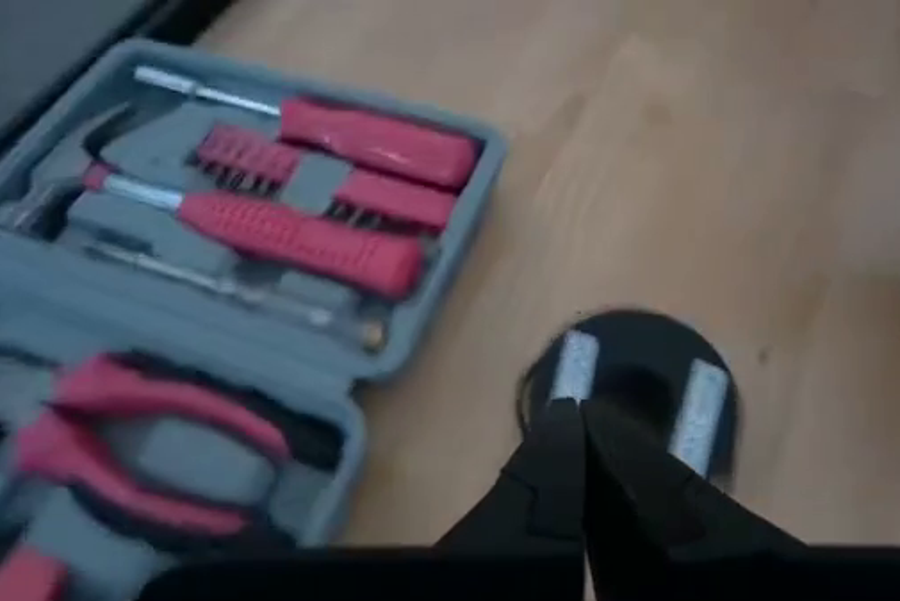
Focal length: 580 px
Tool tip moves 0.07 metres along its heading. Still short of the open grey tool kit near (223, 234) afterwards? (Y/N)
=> Y.
